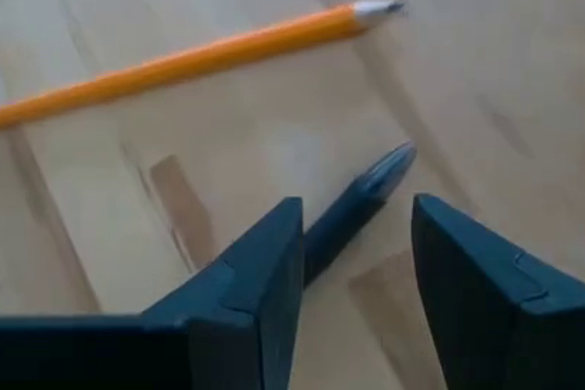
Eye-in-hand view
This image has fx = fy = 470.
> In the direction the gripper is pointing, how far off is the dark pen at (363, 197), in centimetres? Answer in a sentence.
The dark pen at (363, 197) lies ahead of the gripper tips, along the gripper axis, by 1.5 cm.
